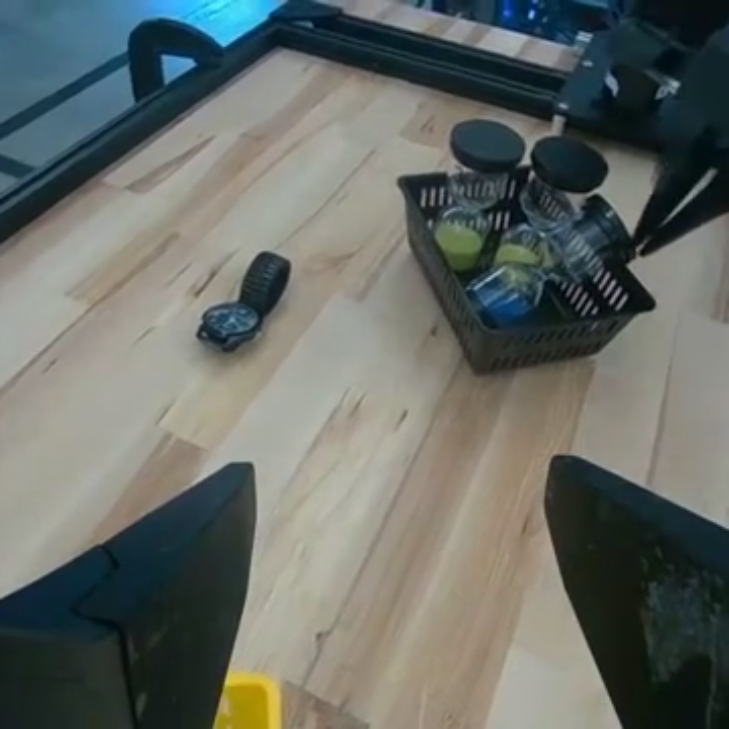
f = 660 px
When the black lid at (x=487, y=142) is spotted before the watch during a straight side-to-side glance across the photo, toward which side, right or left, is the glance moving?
left
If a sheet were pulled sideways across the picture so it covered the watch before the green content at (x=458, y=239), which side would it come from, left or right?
left
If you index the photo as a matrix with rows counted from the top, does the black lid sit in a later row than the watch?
no
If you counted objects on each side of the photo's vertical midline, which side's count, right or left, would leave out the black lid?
left
